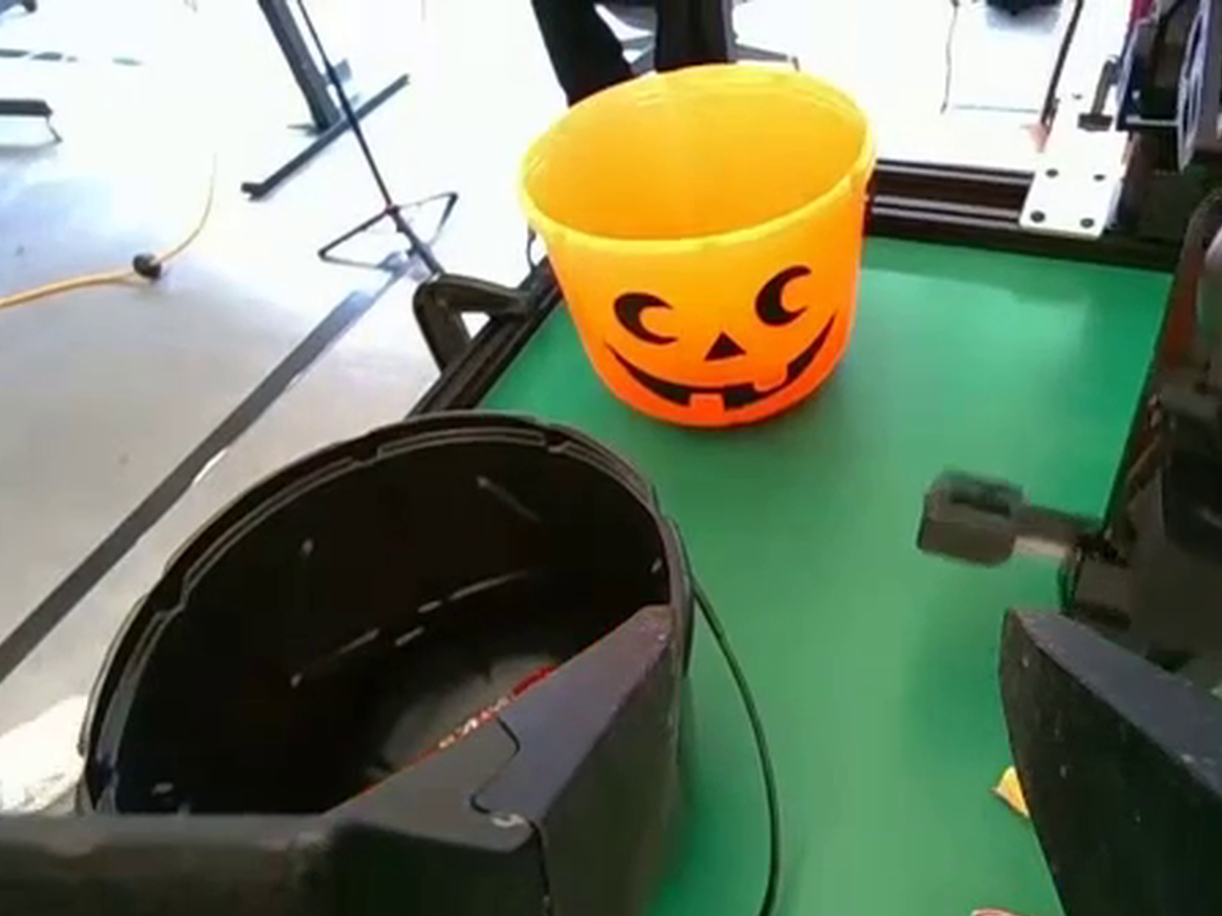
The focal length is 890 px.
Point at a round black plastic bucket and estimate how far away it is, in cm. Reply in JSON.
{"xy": [446, 548], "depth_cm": 35.4}
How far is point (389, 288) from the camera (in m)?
2.229
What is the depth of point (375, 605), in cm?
35.3
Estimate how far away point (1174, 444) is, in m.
0.257
